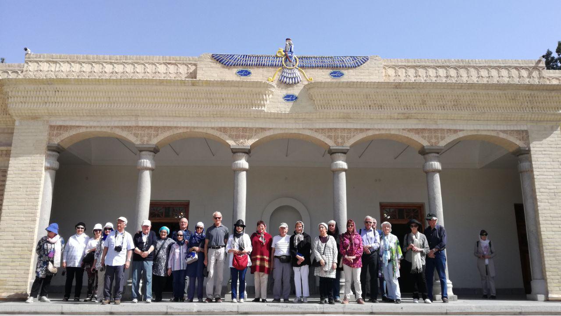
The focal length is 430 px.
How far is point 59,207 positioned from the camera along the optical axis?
11672 mm

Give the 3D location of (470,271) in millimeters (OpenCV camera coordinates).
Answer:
(5054, 3008, 11328)

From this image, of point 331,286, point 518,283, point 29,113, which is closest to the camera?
point 331,286

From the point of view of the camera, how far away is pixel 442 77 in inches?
359

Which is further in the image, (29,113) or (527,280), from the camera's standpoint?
(527,280)

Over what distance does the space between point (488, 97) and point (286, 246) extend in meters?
5.29

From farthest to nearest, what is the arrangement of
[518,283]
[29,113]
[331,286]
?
[518,283] > [29,113] > [331,286]

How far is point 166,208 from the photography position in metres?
11.8

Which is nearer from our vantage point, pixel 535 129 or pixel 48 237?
pixel 48 237

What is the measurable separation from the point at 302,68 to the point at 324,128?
4.67ft

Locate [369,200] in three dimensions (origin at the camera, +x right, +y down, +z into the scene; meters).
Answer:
(2.47, 1.17, 11.88)

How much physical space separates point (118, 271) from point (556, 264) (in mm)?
8180

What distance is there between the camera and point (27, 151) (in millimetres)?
8742

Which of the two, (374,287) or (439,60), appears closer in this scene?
(374,287)

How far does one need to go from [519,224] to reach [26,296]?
12011 mm

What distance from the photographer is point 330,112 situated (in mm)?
8961

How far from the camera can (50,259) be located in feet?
24.1

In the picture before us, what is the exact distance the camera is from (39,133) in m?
8.84

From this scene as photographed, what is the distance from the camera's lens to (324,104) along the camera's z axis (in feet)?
29.4

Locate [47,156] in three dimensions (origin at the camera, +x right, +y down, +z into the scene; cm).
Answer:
(-481, -4, 878)

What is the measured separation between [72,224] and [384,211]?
8557 millimetres

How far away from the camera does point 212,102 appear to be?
29.2 feet

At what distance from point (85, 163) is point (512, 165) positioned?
11822mm
